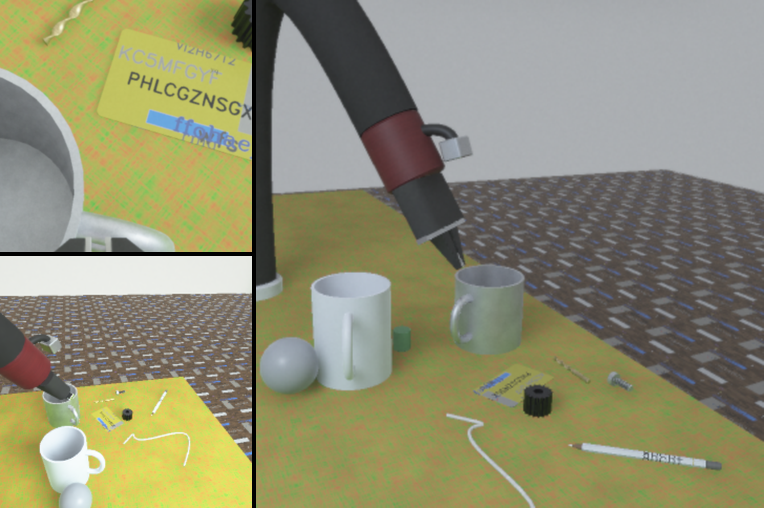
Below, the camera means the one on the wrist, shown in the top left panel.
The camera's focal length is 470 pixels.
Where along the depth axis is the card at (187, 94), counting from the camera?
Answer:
About 10.1 inches
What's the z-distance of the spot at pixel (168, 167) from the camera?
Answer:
About 9.6 inches
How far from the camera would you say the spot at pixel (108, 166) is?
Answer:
About 9.5 inches
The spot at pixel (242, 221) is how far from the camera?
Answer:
About 9.4 inches
